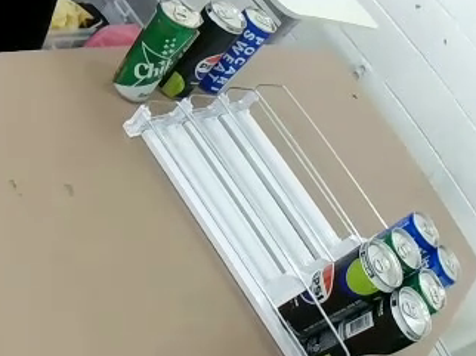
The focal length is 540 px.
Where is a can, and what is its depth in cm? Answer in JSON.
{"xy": [169, 33], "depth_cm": 55.1}
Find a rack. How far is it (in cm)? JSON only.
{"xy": [255, 191], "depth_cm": 67.2}
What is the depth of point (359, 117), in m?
1.011
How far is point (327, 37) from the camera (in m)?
2.106
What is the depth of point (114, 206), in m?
0.536
